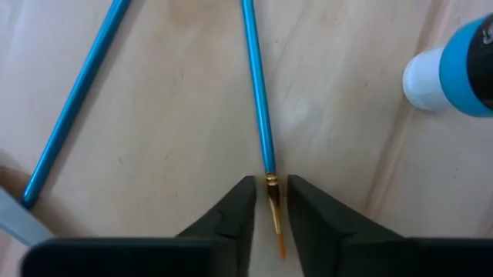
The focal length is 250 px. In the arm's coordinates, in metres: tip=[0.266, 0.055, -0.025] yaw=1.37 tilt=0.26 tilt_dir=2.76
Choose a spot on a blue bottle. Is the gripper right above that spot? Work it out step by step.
Blue bottle: at (463, 66)
Going straight down, the gripper lands at: (271, 184)
Offset right in the image ~ 0.048 m
Offset up in the image ~ 0.044 m
Image right, in the arm's axes = (cos(yaw), sin(yaw)) = (cos(1.37), sin(1.37)) = (0.199, 0.980)
Image up, in the arm's axes = (-sin(yaw), cos(yaw)) = (-0.980, 0.199)
Move = offset right * image right + offset up * image up = 0.048 * (0.199, 0.980) + 0.044 * (-0.980, 0.199) = (-0.034, 0.056) m
New position = tip + move = (0.266, 0.055) + (-0.034, 0.056) = (0.232, 0.111) m
Distance to move = sqrt((-0.034)**2 + 0.056**2) = 0.066 m
Lined up (within 0.02 m)? 0.066 >= 0.02, so no
